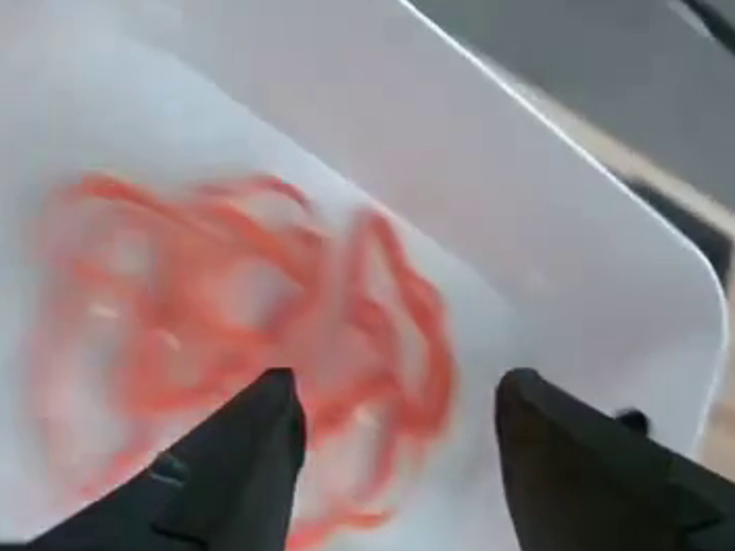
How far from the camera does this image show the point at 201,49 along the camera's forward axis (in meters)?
0.199

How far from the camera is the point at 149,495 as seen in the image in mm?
64

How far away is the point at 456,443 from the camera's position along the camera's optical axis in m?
0.233

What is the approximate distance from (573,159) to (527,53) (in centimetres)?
135.1

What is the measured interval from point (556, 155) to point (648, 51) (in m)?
1.620

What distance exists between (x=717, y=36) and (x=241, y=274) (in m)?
1.862

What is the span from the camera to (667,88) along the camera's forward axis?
5.304ft

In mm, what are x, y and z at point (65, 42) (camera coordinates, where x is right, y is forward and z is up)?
(-86, 192, 66)

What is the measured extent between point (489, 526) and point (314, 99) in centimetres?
15.4

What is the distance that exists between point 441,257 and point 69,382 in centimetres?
12.5

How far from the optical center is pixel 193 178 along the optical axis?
202mm

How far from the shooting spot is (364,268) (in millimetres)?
222

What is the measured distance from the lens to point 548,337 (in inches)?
9.29

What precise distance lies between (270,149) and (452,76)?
73 mm

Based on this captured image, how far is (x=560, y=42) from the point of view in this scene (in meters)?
1.469

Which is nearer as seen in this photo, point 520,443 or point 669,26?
point 520,443

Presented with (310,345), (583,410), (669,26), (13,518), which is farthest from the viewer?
(669,26)

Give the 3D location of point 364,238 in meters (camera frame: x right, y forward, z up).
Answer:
(-0.001, 0.223, 0.012)

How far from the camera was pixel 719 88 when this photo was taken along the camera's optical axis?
170.9 centimetres

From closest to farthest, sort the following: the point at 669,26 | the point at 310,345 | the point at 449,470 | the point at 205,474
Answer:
the point at 205,474
the point at 310,345
the point at 449,470
the point at 669,26

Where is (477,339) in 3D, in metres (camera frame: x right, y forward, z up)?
(0.038, 0.241, -0.022)

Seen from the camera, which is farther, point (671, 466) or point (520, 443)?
point (520, 443)
